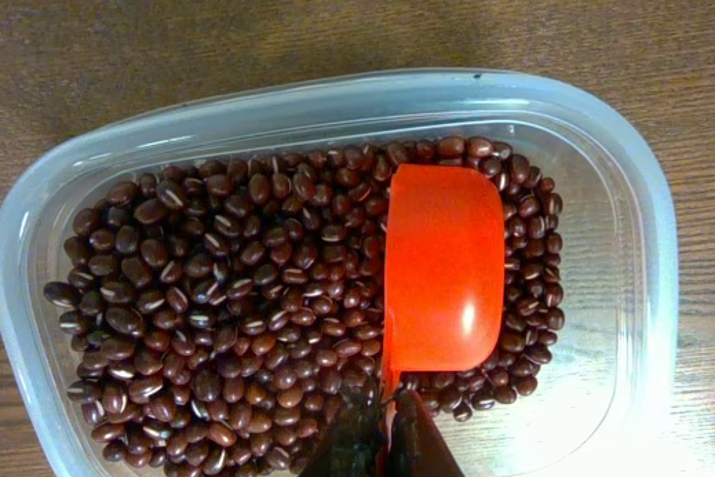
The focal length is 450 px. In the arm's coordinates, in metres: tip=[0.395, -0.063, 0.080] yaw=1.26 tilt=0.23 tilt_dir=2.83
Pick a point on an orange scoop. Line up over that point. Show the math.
Orange scoop: pixel (444, 246)
Where the gripper would land: (390, 365)
Offset right in the image ≈ 0.013 m
Offset up in the image ≈ 0.031 m
Image right, in the arm's axes = (cos(yaw), sin(yaw)) = (cos(1.26), sin(1.26)) = (0.306, 0.952)
Image up, in the arm's axes = (-sin(yaw), cos(yaw)) = (-0.952, 0.306)
Move = offset right × image right + offset up × image up = 0.013 × (0.306, 0.952) + 0.031 × (-0.952, 0.306) = (-0.026, 0.022) m
Goal = tip + move = (0.395, -0.063) + (-0.026, 0.022) = (0.369, -0.041) m
Length of the move = √((-0.026)² + 0.022²) = 0.034 m
Lined up before the move (within 0.02 m)? 0.034 ≥ 0.02, so no
